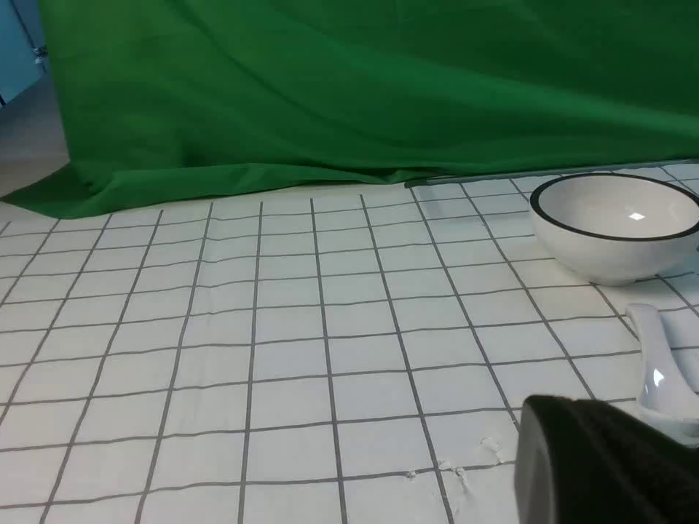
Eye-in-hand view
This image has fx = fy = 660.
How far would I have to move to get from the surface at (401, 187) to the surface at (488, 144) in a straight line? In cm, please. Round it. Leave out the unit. 9
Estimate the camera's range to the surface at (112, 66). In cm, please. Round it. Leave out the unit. 62
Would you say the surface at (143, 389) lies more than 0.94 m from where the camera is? no
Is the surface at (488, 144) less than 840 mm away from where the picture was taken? yes
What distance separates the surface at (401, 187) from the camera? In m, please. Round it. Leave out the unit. 0.65
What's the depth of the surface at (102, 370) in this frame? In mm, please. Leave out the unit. 416
